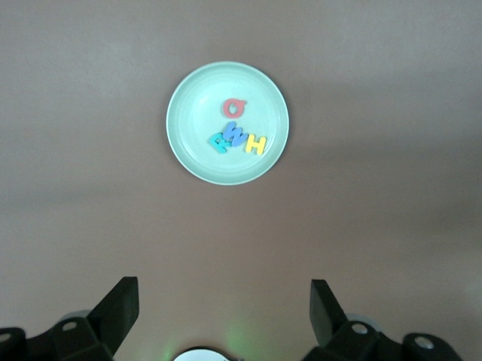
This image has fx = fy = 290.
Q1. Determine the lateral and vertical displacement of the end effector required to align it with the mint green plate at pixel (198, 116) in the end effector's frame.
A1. 6.6 centimeters left / 14.5 centimeters up

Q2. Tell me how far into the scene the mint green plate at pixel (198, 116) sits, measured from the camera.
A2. Around 49.0 centimeters

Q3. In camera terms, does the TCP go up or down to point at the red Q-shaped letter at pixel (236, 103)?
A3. Up

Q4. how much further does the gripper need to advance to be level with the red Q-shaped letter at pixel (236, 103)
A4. Around 33.6 centimeters

